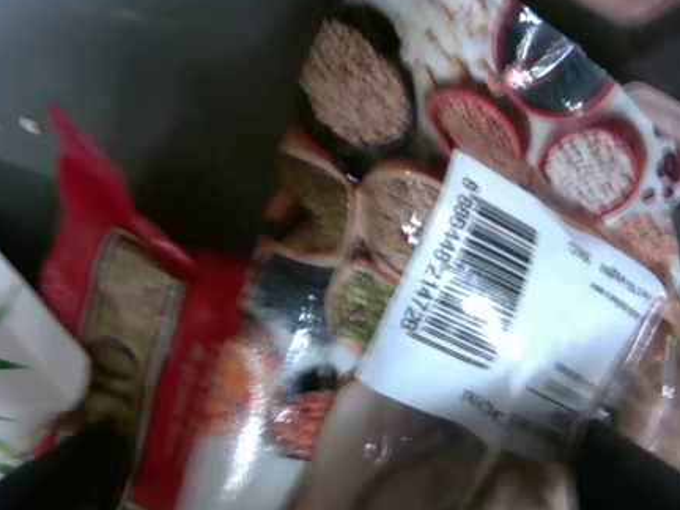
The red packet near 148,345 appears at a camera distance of 3 inches.
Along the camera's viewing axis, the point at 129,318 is 4 inches out.
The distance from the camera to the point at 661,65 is 3 inches.
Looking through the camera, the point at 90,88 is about 4 inches away.
